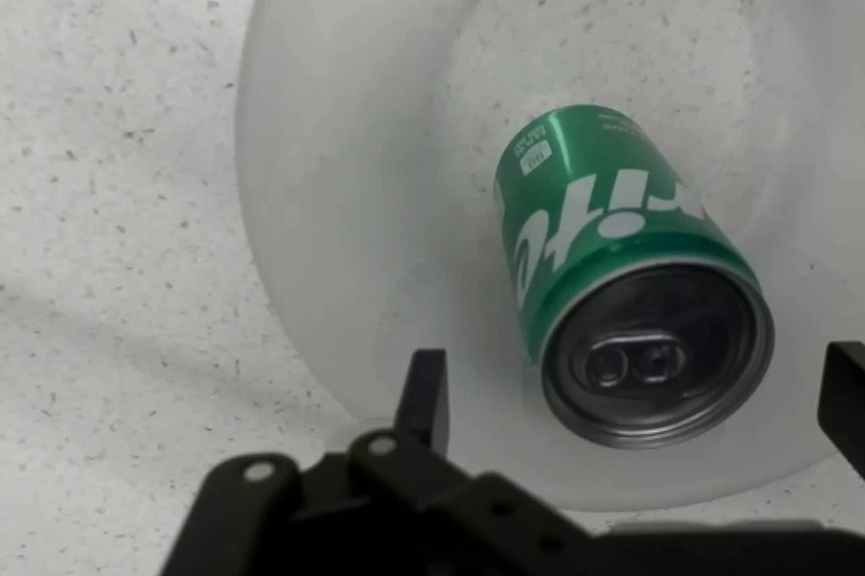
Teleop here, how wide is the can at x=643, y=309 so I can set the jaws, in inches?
1.9 in
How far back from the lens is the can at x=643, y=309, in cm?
15.3 cm
